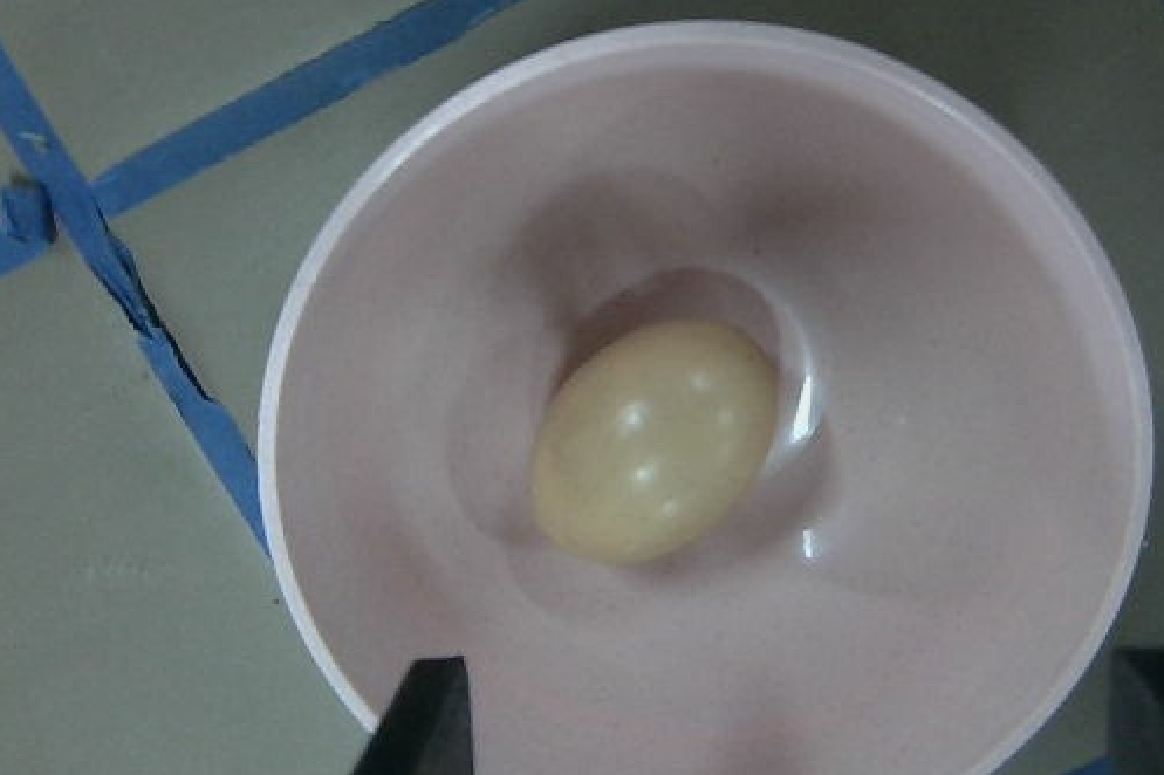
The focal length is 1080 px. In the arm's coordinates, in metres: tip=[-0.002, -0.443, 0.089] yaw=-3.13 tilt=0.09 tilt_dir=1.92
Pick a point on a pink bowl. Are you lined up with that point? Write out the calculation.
Pink bowl: pixel (818, 673)
Spot straight below the gripper: (740, 477)
Gap right in the picture ~ 0.014 m
Gap up in the picture ~ -0.032 m
Picture right, in the arm's axes = (cos(yaw), sin(yaw)) = (cos(-3.13), sin(-3.13)) = (-1.000, -0.012)
Picture up, in the arm's axes = (-sin(yaw), cos(yaw)) = (0.012, -1.000)
Move = gap right * picture right + gap up * picture up = 0.014 * (-1.000, -0.012) + (-0.032) * (0.012, -1.000) = (-0.014, 0.032) m
Target = tip + move = (-0.002, -0.443) + (-0.014, 0.032) = (-0.016, -0.411) m
Length of the move = sqrt((-0.014)**2 + 0.032**2) = 0.035 m
Lined up (within 0.02 m)? 0.035 >= 0.02, so no
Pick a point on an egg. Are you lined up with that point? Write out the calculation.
Egg: pixel (656, 431)
Spot straight below the gripper: (740, 477)
Gap right in the picture ~ -0.019 m
Gap up in the picture ~ 0.020 m
Picture right, in the arm's axes = (cos(yaw), sin(yaw)) = (cos(-3.13), sin(-3.13)) = (-1.000, -0.012)
Picture up, in the arm's axes = (-sin(yaw), cos(yaw)) = (0.012, -1.000)
Move = gap right * picture right + gap up * picture up = -0.019 * (-1.000, -0.012) + 0.020 * (0.012, -1.000) = (0.019, -0.020) m
Target = tip + move = (-0.002, -0.443) + (0.019, -0.020) = (0.017, -0.463) m
Length of the move = sqrt(0.019**2 + (-0.020)**2) = 0.028 m
Lined up (within 0.02 m)? 0.028 >= 0.02, so no
